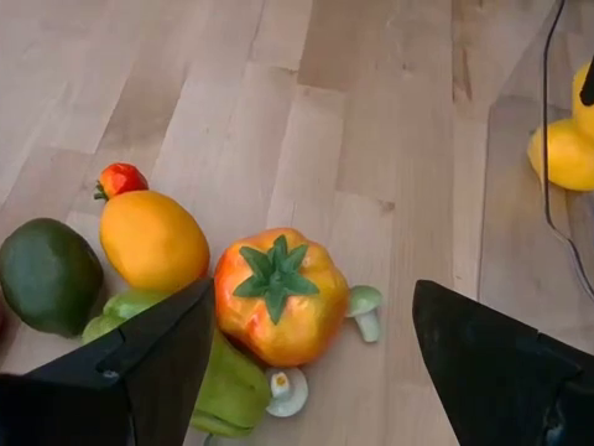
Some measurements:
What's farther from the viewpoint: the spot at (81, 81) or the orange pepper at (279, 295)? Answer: The spot at (81, 81).
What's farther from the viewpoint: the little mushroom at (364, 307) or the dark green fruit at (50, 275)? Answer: The little mushroom.
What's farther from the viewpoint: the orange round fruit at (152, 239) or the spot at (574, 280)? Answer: The spot at (574, 280).
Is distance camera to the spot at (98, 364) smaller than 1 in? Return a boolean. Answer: False
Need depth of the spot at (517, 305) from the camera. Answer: 29.5 cm.
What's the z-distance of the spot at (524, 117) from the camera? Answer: 37.2 cm.
